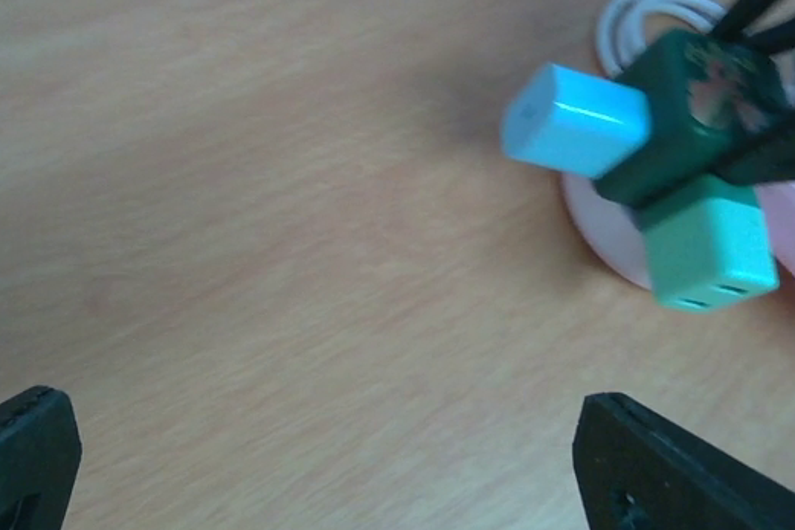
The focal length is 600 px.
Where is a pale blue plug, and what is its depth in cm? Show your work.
Position in the image: (574, 121)
Endpoints: (511, 105), (644, 143)
Span in the image = sqrt((644 - 511)**2 + (143 - 105)**2) = 138 px
Actual span ~ 5.5 cm
Depth = focal length * actual span / span in the image = 600 * 5.5 / 138 = 23.9 cm
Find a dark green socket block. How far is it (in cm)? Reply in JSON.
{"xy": [713, 90], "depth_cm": 22.8}
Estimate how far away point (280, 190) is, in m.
0.276
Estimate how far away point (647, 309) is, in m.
0.295
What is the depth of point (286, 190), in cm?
27.7
